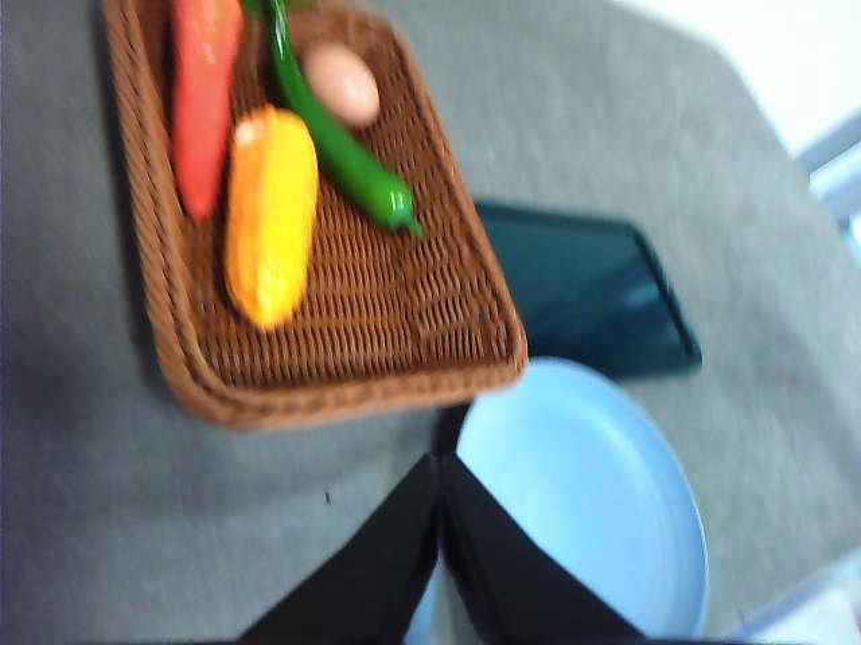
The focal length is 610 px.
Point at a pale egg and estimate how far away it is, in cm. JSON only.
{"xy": [341, 82], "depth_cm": 40.4}
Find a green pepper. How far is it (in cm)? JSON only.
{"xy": [345, 156], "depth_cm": 38.6}
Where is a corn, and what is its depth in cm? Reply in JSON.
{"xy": [271, 212], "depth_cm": 30.6}
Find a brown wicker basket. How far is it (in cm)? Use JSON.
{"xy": [445, 336], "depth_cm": 37.2}
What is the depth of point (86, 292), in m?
0.299
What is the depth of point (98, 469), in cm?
26.7
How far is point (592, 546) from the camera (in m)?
0.392
